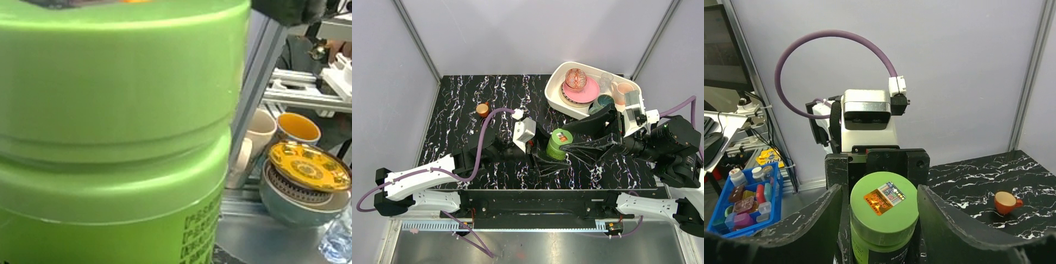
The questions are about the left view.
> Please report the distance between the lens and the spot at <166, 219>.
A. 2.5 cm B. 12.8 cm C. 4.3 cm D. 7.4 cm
D.
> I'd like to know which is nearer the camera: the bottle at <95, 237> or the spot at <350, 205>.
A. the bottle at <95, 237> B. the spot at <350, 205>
A.
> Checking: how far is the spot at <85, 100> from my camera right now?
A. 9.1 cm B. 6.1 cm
B.
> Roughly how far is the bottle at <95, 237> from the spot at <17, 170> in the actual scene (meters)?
0.016 m
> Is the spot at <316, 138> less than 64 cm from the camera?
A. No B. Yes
A.
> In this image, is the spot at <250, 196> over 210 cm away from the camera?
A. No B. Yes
A.
